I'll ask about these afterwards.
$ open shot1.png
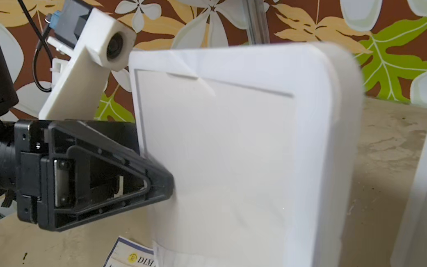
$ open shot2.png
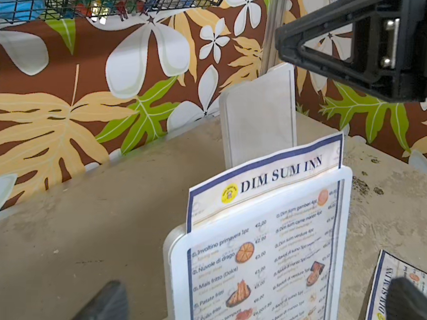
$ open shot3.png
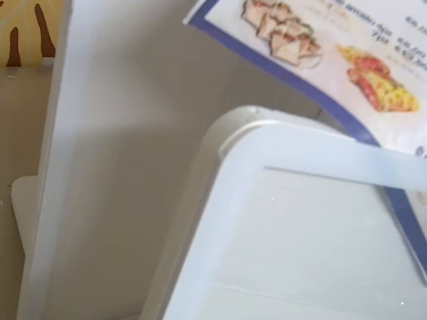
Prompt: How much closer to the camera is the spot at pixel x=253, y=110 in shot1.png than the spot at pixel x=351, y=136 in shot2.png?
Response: 72.2 centimeters.

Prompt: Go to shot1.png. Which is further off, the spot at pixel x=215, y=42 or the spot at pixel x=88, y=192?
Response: The spot at pixel x=215, y=42.

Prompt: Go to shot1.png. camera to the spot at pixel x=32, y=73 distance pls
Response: 54.1 centimeters.

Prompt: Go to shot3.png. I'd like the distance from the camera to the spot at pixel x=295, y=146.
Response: 9.8 centimeters.

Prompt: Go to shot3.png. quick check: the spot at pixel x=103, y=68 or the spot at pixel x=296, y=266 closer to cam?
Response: The spot at pixel x=296, y=266.

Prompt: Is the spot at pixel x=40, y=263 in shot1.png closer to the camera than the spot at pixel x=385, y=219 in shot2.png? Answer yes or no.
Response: Yes.

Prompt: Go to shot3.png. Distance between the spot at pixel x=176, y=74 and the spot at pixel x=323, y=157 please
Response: 9.6 centimeters.

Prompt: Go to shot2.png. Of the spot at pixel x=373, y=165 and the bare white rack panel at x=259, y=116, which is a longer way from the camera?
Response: The spot at pixel x=373, y=165.

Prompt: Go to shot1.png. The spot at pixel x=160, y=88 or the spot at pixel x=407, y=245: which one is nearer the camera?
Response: The spot at pixel x=160, y=88.

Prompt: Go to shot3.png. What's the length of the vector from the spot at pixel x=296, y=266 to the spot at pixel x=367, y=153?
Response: 3.7 centimeters.

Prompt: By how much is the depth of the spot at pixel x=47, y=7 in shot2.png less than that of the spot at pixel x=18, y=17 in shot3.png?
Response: 8.4 centimeters.

